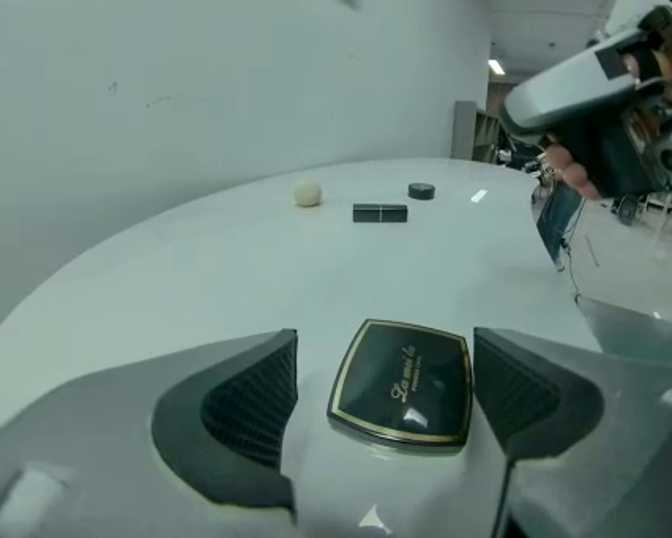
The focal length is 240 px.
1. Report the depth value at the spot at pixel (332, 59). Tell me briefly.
Around 19.2 inches.
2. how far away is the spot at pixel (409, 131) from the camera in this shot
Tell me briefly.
33.8 inches or so.
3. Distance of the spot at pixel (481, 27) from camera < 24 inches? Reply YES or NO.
NO
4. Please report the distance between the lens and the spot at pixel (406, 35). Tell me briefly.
Somewhere near 24.0 inches.
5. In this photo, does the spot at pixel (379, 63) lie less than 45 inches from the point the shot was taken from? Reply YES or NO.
YES
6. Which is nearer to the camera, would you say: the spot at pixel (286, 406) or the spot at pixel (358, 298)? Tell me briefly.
Should be the spot at pixel (286, 406).
